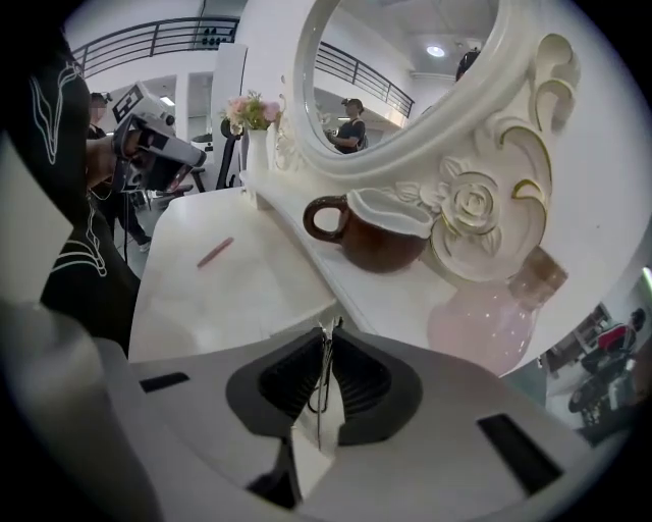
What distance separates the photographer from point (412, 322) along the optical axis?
122 millimetres

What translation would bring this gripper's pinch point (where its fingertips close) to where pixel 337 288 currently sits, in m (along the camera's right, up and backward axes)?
(0.016, 0.023, -0.039)

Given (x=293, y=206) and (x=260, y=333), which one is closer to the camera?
(x=260, y=333)

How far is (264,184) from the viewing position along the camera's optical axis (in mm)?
369

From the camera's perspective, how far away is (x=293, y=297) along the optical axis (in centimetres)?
23.7

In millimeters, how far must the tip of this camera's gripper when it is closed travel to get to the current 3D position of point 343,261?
85

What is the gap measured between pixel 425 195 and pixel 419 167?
0.115ft

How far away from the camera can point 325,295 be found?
0.819 feet

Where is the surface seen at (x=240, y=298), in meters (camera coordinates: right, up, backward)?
(-0.135, -0.064, -0.215)

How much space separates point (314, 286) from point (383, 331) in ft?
0.530

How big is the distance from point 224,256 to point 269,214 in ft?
0.661

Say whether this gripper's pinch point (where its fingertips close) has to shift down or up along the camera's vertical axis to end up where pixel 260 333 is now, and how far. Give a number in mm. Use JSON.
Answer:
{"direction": "down", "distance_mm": 49}

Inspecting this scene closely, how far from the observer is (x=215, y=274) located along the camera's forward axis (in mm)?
236

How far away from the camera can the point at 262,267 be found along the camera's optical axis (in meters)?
0.271

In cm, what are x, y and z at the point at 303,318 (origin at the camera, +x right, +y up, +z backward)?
(-2.5, -6.0, -14.2)

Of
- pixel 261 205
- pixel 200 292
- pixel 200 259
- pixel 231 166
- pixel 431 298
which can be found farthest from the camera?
pixel 231 166

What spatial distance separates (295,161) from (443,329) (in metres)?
0.478

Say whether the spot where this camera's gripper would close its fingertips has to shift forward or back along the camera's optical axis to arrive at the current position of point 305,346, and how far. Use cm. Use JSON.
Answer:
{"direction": "back", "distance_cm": 2.2}

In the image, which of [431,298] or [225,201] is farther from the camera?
[225,201]

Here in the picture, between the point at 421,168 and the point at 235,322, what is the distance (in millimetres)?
314

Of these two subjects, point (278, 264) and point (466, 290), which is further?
point (278, 264)

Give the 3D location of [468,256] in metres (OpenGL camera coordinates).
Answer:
(0.163, 0.001, -0.144)

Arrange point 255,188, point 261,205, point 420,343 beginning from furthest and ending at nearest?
point 261,205 > point 255,188 > point 420,343

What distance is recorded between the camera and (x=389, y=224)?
0.395ft

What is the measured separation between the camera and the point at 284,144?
388 millimetres

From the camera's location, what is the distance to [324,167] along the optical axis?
0.285 meters

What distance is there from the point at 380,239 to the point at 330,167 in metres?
0.214
